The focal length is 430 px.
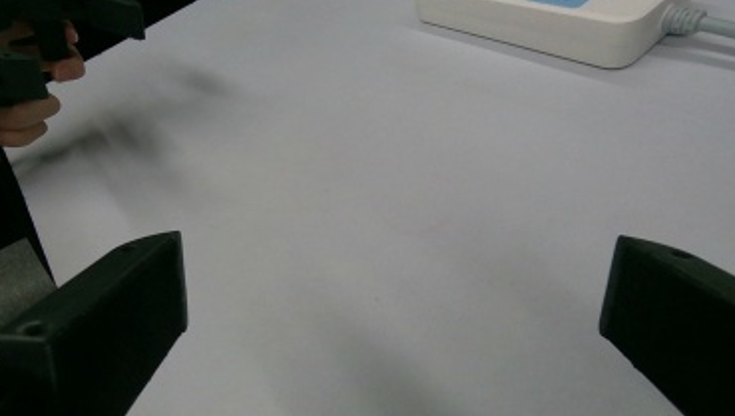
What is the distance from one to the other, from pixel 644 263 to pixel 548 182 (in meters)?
0.13

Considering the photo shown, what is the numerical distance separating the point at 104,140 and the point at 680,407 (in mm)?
400

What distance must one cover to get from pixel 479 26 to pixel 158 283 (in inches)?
11.21

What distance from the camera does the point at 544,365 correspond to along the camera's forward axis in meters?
0.15

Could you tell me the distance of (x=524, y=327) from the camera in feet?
0.54

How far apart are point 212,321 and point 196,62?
0.30m

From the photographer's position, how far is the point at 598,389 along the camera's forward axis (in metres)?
0.14

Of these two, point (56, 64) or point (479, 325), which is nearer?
point (479, 325)

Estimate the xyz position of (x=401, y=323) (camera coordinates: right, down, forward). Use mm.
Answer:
(14, 47, 177)

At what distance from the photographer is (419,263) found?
0.638 feet

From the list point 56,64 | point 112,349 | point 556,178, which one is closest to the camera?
point 112,349

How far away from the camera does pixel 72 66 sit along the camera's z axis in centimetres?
30.5

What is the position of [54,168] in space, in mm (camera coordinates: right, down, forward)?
(-256, -33, 341)

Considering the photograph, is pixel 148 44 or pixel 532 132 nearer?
pixel 532 132

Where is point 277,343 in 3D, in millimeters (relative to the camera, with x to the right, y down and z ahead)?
(-39, 59, 185)

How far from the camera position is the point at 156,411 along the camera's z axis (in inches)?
7.01

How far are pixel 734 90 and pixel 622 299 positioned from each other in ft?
0.63

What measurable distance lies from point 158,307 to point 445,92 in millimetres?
232

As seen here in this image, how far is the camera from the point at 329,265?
207 millimetres

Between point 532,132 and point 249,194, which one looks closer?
point 532,132

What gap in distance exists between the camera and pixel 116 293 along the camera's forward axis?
0.07 meters

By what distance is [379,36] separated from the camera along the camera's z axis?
13.61 inches

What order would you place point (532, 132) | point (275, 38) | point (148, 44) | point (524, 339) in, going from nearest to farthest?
point (524, 339)
point (532, 132)
point (275, 38)
point (148, 44)
